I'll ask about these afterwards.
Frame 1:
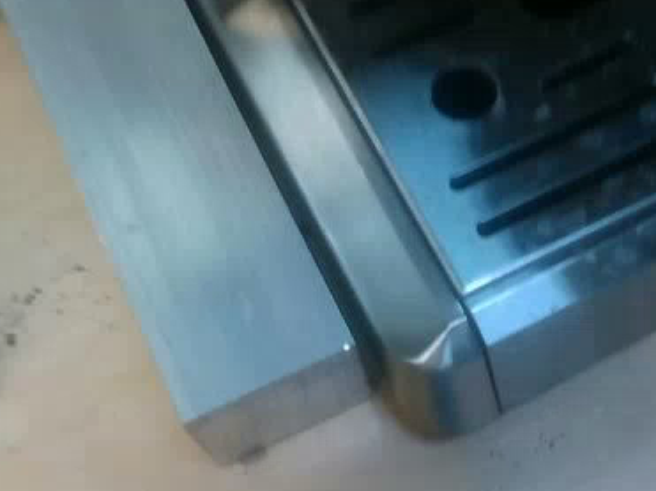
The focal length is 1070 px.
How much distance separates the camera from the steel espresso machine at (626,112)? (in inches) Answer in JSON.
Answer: {"answer_in": 11.5}
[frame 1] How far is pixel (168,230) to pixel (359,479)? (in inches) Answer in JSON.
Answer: {"answer_in": 3.6}
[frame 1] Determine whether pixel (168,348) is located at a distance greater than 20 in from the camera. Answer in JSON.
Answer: {"answer": false}
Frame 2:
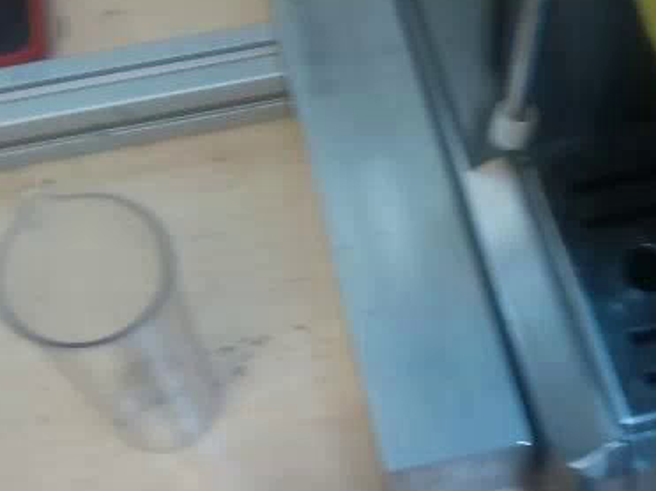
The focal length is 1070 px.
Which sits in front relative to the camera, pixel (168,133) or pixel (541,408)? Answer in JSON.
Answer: {"answer": "pixel (541,408)"}
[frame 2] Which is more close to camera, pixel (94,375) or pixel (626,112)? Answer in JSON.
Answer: {"answer": "pixel (94,375)"}
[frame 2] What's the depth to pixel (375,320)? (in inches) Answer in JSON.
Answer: {"answer_in": 14.9}
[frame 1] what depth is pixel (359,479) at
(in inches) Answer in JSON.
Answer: {"answer_in": 12.5}
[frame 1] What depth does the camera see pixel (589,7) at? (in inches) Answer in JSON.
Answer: {"answer_in": 12.1}
